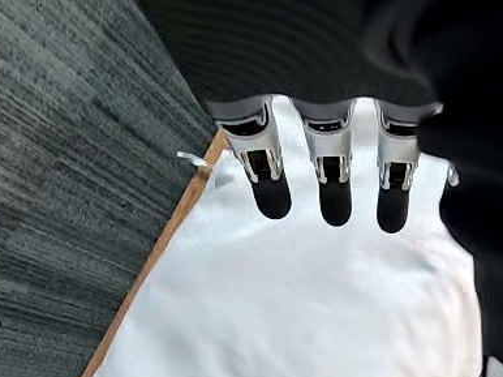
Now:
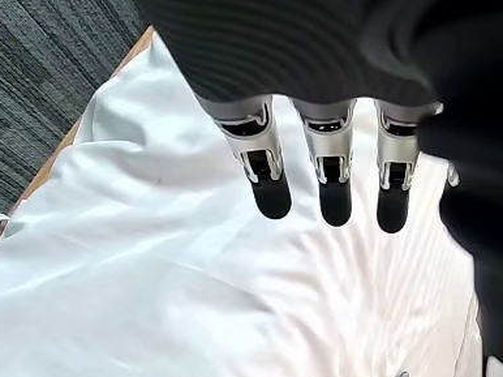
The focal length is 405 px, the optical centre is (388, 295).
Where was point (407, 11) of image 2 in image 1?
on the gripper
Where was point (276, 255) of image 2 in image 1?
hidden
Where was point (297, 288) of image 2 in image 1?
[457, 247]
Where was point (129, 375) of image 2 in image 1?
[323, 314]
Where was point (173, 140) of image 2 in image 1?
hidden
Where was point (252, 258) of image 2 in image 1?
[420, 217]
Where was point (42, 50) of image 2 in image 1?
out of view
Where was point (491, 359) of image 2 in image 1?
on the gripper
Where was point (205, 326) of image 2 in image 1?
[381, 278]
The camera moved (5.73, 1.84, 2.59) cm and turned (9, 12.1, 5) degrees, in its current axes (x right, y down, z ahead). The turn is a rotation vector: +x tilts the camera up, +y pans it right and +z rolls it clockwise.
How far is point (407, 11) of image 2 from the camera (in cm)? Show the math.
In image 1: it moves with the camera, so can't triangulate
Depth by eye ≈ 5.1 cm
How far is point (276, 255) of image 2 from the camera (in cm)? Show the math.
In image 1: hidden, so can't triangulate
Depth by eye ≈ 32.8 cm
